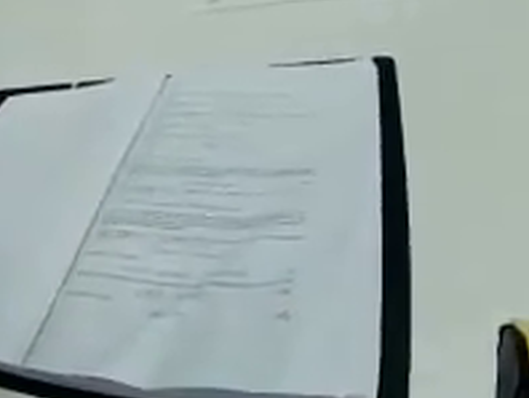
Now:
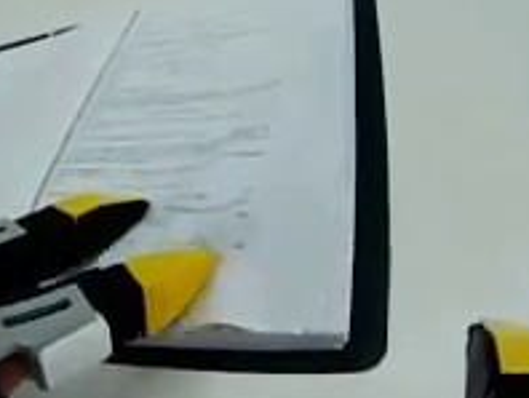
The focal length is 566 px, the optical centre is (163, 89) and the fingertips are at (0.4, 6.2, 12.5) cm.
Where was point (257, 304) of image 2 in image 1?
[293, 372]
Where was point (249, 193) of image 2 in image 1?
[288, 275]
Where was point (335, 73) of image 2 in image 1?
[363, 166]
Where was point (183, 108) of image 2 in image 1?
[218, 182]
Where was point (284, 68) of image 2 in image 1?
[316, 156]
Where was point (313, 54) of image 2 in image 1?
[343, 146]
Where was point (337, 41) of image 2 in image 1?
[365, 135]
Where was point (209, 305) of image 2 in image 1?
[249, 371]
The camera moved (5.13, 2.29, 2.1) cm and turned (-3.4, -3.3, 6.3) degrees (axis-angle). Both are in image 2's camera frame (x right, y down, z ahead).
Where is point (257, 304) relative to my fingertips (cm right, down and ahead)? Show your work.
In image 1: (293, 372)
Lens distortion: too large to triangulate
Depth ≈ 21.5 cm
Right of the camera ≈ 3.8 cm
Down from the camera ≈ 8.7 cm
From the fingertips = (right, down, depth) - fingertips = (3.8, 8.7, 21.5) - (0.4, 6.2, 12.5) = (3.4, 2.5, 9.0) cm
Would closing now pinch that exact spot? no
